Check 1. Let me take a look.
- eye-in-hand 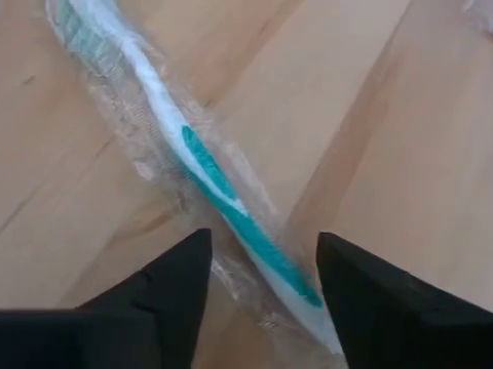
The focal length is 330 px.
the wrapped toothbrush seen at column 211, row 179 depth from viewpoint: 0.11 meters
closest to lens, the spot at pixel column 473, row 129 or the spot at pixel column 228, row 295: The spot at pixel column 228, row 295
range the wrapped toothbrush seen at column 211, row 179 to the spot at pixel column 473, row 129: 0.12 meters
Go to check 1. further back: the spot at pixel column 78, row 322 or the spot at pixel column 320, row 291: The spot at pixel column 320, row 291
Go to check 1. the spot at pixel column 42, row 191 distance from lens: 0.10 meters
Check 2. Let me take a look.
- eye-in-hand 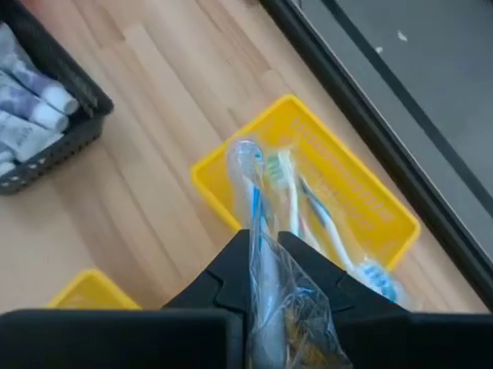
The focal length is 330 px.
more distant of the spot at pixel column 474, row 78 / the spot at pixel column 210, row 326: The spot at pixel column 474, row 78
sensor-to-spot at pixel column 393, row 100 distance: 1.42 meters
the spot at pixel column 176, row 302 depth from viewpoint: 0.06 meters
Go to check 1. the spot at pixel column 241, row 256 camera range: 0.11 meters
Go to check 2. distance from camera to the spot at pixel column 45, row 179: 0.27 meters
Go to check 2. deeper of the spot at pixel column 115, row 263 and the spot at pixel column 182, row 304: The spot at pixel column 115, row 263
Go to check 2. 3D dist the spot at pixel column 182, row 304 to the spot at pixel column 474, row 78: 1.89 meters
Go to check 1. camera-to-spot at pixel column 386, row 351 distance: 0.07 meters
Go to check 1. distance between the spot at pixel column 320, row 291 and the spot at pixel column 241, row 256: 0.03 meters
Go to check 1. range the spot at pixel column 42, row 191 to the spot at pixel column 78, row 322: 0.08 meters
